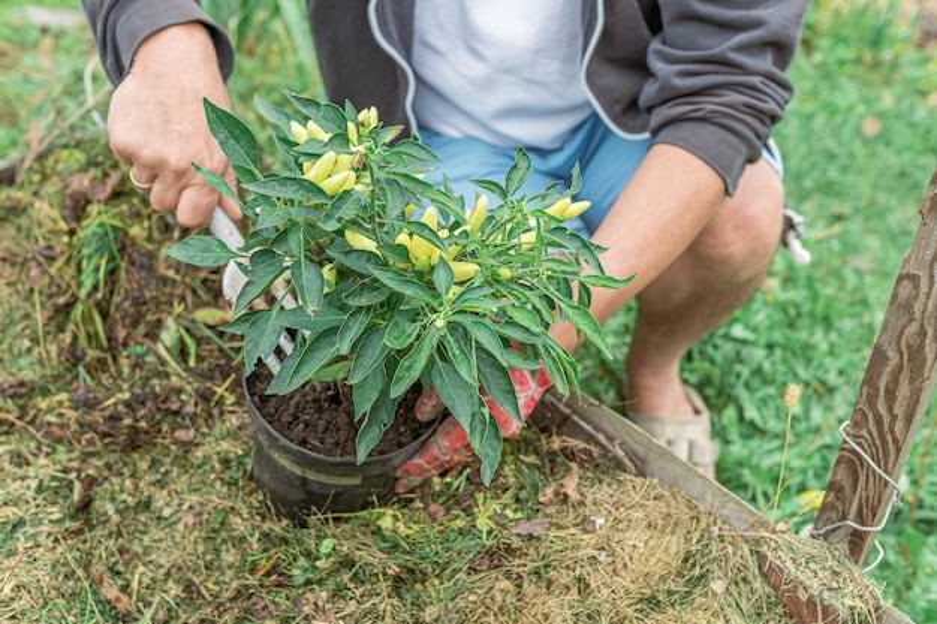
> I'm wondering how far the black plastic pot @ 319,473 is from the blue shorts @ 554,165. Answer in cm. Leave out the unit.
50
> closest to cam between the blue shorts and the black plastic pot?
black plastic pot
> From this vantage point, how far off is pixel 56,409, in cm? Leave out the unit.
160
